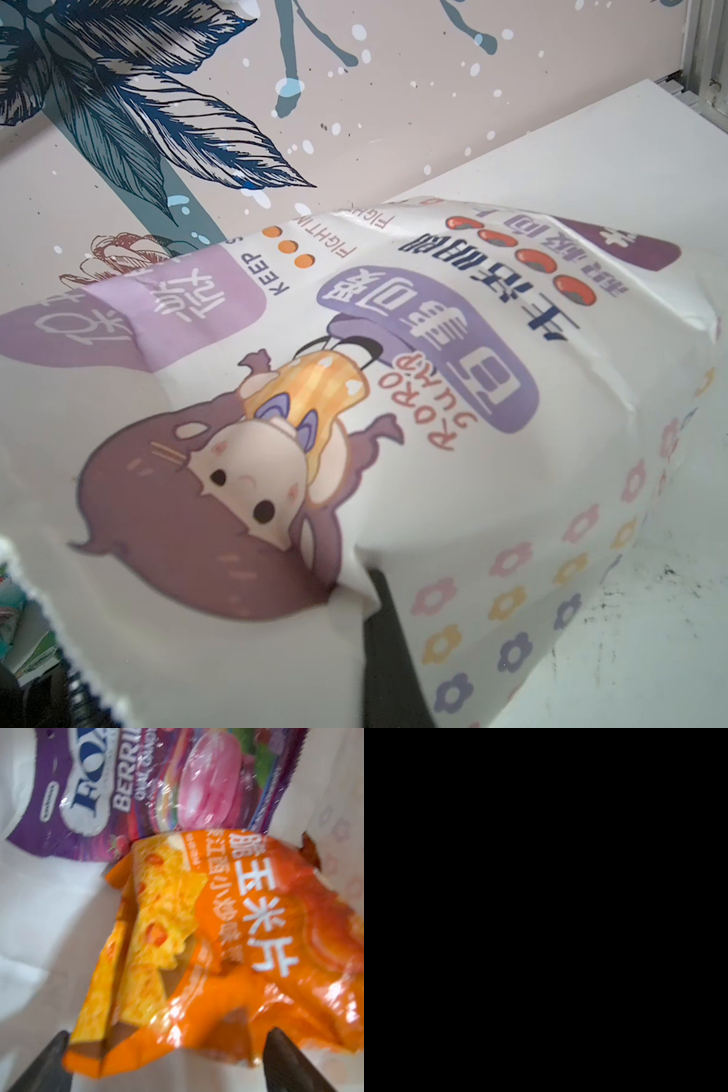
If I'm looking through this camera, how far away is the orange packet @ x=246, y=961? About 11.9 centimeters
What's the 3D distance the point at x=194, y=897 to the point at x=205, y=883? About 1.1 centimeters
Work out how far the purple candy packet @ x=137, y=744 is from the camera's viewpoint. About 15.1 centimeters
